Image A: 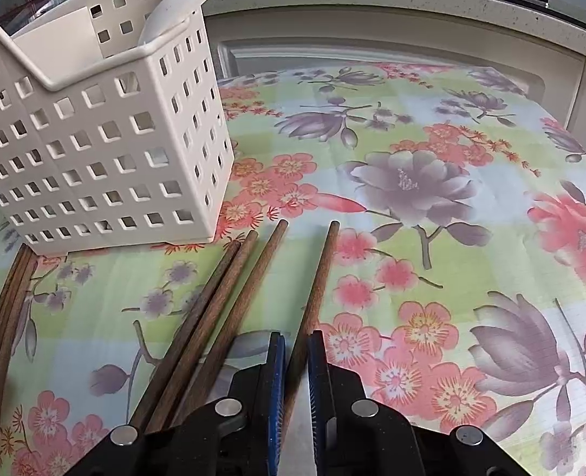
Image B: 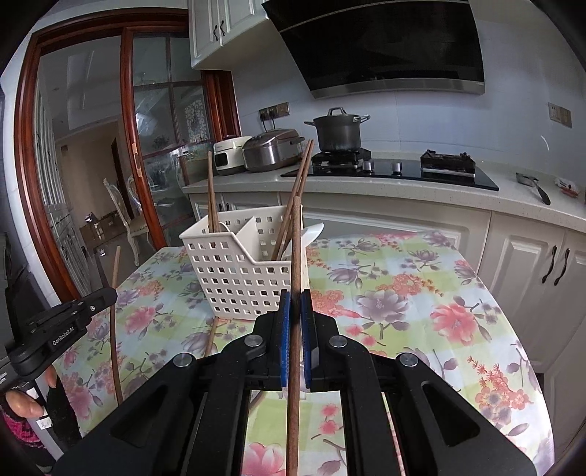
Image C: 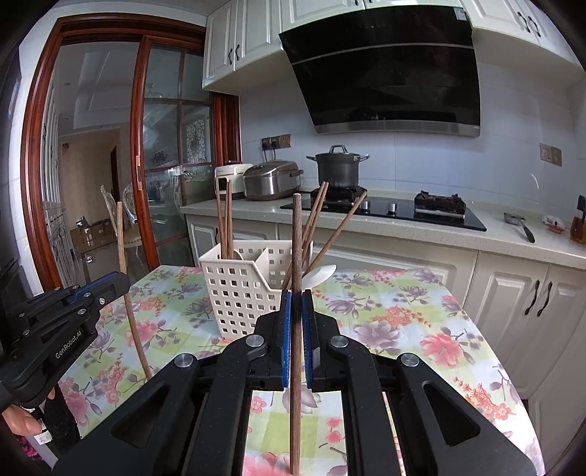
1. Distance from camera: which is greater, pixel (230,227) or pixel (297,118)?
Pixel (297,118) is further away.
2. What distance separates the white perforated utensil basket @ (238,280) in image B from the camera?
28.5 cm or so.
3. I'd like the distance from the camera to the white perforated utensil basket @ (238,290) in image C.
Depth: 29.6 cm.
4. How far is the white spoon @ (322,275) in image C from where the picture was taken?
Around 27.6 cm.
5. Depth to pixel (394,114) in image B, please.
Somewhere near 93.8 cm.
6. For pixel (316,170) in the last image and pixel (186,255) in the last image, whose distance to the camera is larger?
Pixel (186,255) in the last image lies farther out.
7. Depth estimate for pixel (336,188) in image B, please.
Looks like 68.6 cm.
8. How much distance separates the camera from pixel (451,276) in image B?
The camera is 33.4 cm from pixel (451,276) in image B.
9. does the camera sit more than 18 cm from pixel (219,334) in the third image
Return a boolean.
True
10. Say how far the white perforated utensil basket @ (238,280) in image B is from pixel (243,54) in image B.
About 153.0 cm apart.
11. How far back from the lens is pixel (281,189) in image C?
Looks like 121.5 cm.
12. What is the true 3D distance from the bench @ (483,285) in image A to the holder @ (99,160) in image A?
About 18.8 cm apart.
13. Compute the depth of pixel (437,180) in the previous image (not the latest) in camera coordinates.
56.4 cm, roughly.
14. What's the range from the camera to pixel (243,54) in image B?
Maybe 107.6 cm.
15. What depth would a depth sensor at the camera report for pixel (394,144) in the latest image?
The depth is 105.0 cm.
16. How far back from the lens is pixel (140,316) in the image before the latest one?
That's 34.6 cm.
